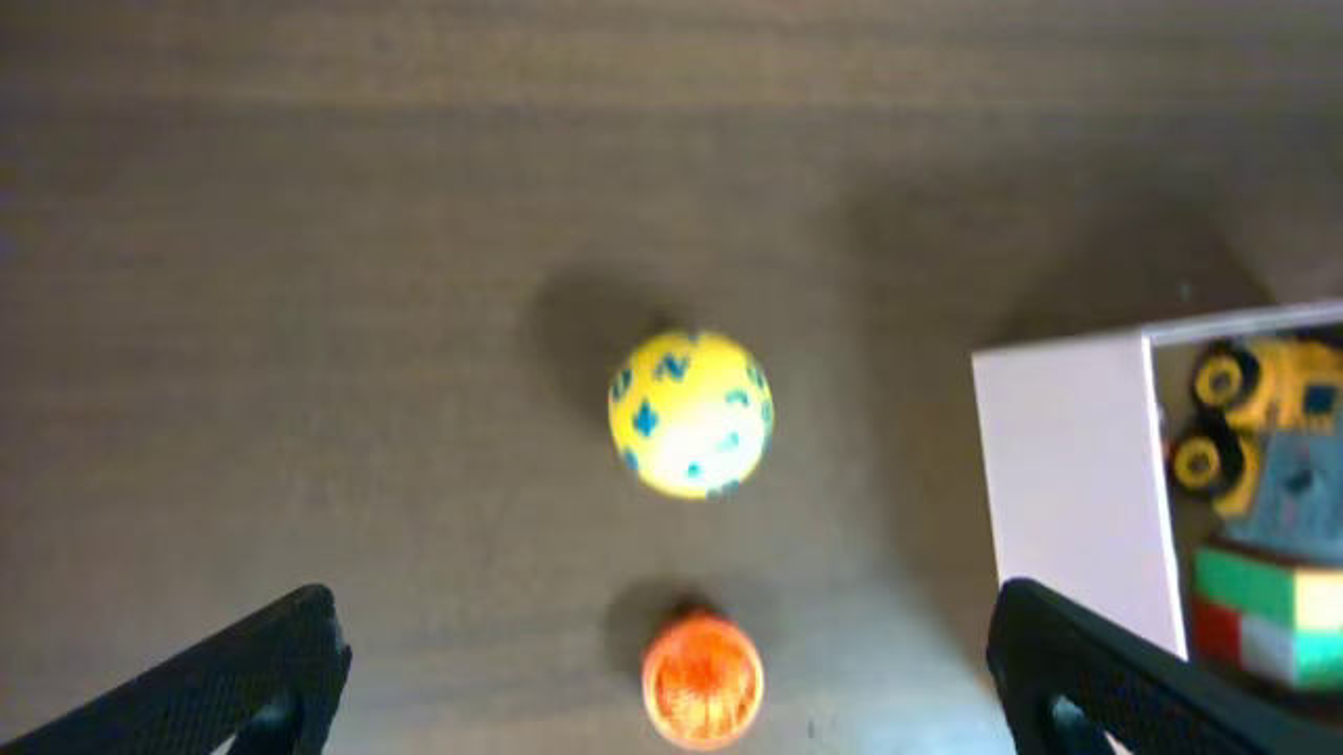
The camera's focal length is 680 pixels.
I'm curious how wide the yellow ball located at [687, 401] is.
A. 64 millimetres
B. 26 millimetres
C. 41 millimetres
A
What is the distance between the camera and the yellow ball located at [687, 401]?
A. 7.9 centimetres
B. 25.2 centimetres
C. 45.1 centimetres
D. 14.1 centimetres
B
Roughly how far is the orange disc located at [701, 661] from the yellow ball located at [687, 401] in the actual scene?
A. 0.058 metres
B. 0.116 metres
B
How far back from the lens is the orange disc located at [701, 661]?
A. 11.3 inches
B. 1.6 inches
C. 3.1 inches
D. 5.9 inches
A
